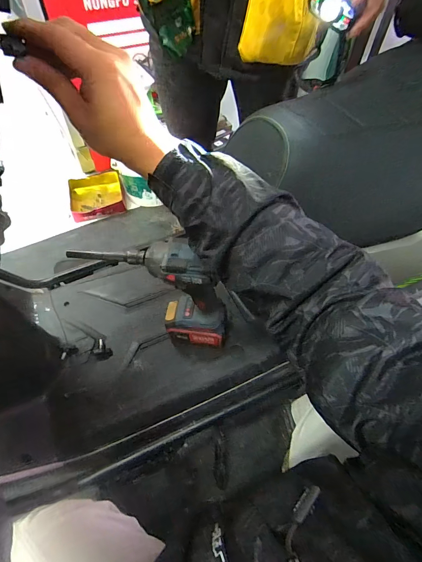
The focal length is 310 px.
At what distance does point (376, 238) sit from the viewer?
58.1 centimetres

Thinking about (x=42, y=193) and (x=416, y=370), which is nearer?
(x=416, y=370)

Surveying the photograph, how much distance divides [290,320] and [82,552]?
397 millimetres

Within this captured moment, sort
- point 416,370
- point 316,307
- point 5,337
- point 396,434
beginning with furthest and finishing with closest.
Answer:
point 5,337 > point 316,307 > point 416,370 > point 396,434

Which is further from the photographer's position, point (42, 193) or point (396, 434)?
point (42, 193)

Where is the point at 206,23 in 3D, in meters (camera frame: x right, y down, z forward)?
(-0.009, -0.498, 0.607)

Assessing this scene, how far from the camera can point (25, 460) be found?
498 mm

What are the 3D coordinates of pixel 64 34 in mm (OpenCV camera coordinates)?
(-119, -201, 255)

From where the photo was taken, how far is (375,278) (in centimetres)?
32.0

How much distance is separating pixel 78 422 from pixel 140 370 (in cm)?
13.9

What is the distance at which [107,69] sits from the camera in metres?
0.27

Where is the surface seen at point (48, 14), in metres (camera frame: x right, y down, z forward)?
(-0.531, -0.872, 1.026)

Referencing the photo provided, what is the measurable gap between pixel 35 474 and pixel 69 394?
0.13m

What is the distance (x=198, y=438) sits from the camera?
0.90 m

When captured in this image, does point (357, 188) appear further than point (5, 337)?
Yes

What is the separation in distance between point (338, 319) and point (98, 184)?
1.46 metres

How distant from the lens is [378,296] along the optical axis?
281 mm

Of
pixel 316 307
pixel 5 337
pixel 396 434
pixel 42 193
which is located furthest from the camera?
pixel 42 193

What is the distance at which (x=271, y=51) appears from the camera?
0.61 metres

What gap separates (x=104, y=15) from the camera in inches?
43.29

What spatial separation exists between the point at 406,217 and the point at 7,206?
1.48 m

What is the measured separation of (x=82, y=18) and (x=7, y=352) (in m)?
1.18

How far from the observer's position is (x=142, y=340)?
663mm
